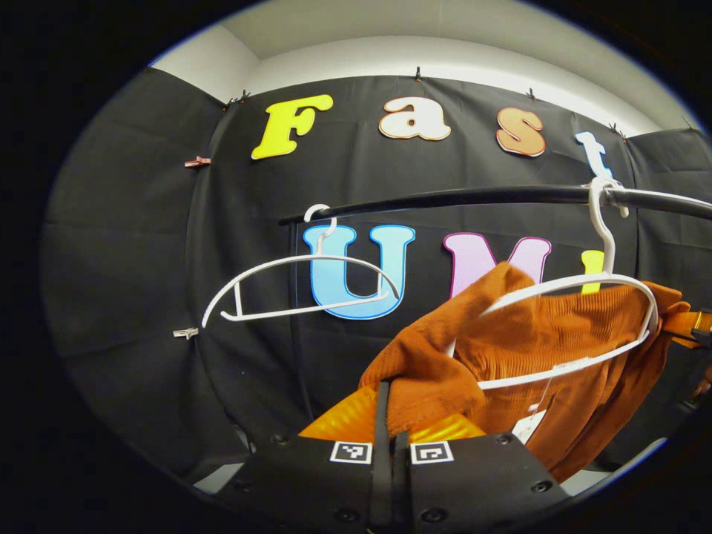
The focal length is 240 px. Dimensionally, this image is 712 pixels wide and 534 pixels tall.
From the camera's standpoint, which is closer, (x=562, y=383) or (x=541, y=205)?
(x=562, y=383)

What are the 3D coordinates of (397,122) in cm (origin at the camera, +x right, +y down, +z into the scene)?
(11.9, -57.0, 66.9)

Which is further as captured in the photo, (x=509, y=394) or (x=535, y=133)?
(x=535, y=133)

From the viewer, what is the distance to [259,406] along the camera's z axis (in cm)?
79.2

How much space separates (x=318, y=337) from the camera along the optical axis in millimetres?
697

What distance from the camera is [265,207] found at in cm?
74.6

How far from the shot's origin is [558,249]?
539mm

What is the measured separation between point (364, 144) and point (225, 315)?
2.263ft

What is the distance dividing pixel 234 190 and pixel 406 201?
759 mm

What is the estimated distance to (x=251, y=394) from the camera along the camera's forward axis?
78.8 centimetres

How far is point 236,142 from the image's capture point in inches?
29.94

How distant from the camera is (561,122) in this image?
506 millimetres

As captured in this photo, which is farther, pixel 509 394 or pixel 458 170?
pixel 458 170

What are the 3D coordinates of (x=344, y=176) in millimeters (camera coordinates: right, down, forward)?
(-44, -322, 703)

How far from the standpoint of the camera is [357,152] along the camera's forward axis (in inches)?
27.30

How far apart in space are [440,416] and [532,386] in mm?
124

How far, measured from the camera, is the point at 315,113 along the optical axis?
28.03 inches

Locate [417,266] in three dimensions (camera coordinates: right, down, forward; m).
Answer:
(0.169, -0.001, 0.641)

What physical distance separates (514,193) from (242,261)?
0.805 metres

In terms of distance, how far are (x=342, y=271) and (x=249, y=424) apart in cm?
93.7

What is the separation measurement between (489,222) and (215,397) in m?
1.298
